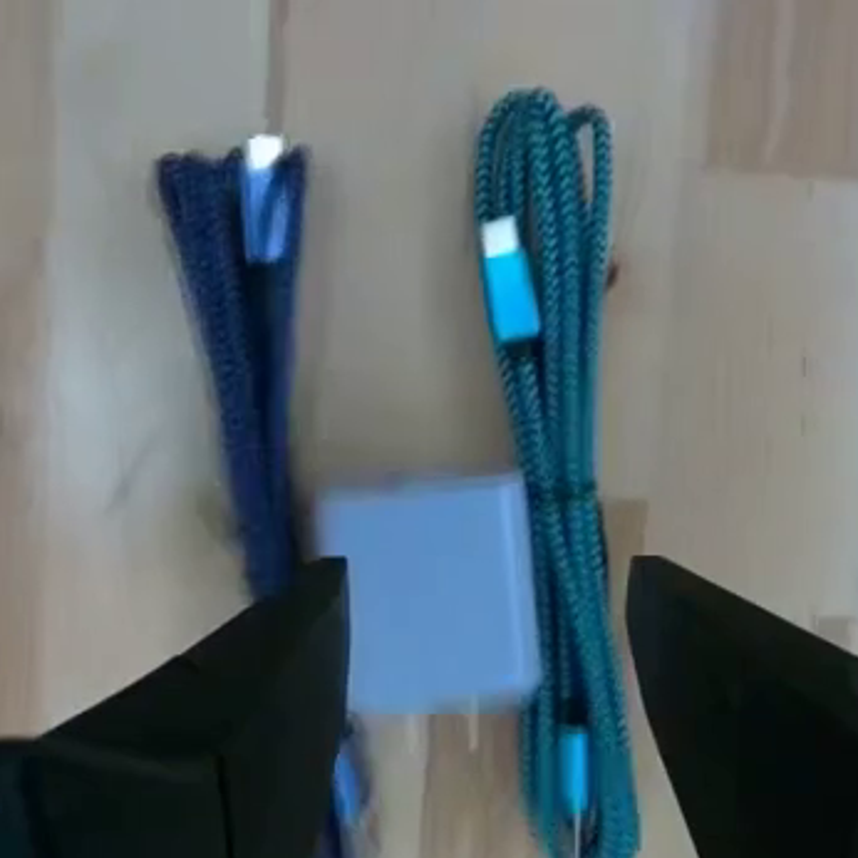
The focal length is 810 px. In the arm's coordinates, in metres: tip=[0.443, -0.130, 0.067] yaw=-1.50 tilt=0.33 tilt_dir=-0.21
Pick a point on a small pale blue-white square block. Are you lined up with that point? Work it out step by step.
Small pale blue-white square block: pixel (425, 598)
Spot straight below the gripper: (456, 546)
Error right in the picture ≈ -0.006 m
Error up in the picture ≈ -0.011 m
Picture right, in the arm's axes = (cos(yaw), sin(yaw)) = (cos(-1.50), sin(-1.50)) = (0.071, -0.997)
Picture up, in the arm's axes = (-sin(yaw), cos(yaw)) = (0.997, 0.071)
Move = error right · picture right + error up · picture up = -0.006 · (0.071, -0.997) + (-0.011) · (0.997, 0.071) = (-0.011, 0.005) m
Target = tip + move = (0.443, -0.130) + (-0.011, 0.005) = (0.432, -0.125) m
Length of the move = √((-0.011)² + 0.005²) = 0.012 m
Lined up (within 0.02 m)? 0.012 < 0.02, so yes
